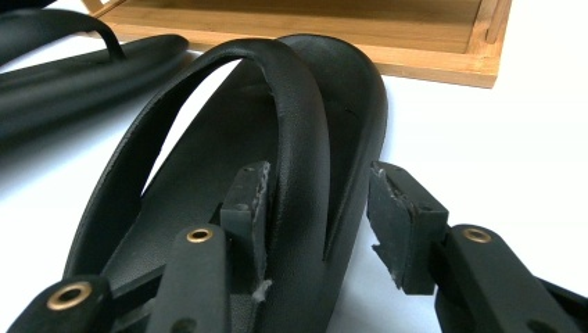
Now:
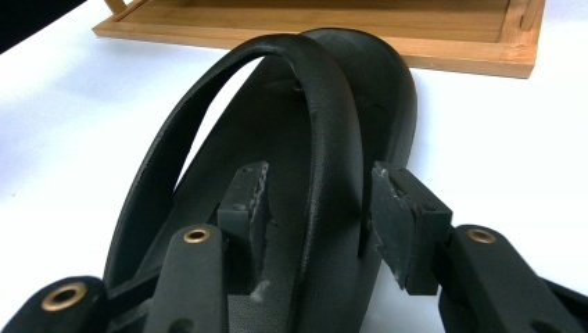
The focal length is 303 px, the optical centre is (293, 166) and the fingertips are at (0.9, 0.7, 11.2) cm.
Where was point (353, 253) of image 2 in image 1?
[318, 256]
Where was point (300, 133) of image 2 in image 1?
[272, 137]
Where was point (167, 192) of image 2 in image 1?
[134, 195]
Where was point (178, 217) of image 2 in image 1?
[145, 220]
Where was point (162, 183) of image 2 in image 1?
[130, 185]
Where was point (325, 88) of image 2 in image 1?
[294, 92]
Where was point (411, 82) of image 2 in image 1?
[382, 89]
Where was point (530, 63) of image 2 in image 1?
[494, 73]
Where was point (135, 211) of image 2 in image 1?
[99, 213]
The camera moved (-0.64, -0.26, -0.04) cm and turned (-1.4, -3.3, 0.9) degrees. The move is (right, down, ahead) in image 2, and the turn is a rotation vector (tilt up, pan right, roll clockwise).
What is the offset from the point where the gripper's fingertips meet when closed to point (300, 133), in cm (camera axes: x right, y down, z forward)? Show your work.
In image 1: (272, 137)
Lens distortion: small
Without the rotation = (272, 137) rotated by (1.4, 3.3, -0.9) degrees = (289, 130)
Disparity in x = 289 - 300 = -11 px
Pixels from centre = 289 - 293 = -4 px
Depth = (focal length · move right - pixels from centre · move ahead) / disparity = (303 · (-0.64) - (-4) · (-0.04)) / (-11) = (-193.92 - 0.16) / (-11) = -194.08 / (-11) = 17.6 cm
Right of the camera = (x - centre x) · depth / focal length = (300 - 293) · 17.6 / 303 = 0.4 cm
Down from the camera = (y - centre y) · depth / focal length = (133 - 166) · 17.6 / 303 = -1.9 cm
From the fingertips = (right, down, depth) - fingertips = (0.4, -1.9, 17.6) - (0.9, 0.7, 11.2) = (-0.5, -2.6, 6.4) cm
If I closed now, would that point be between the fingertips? no
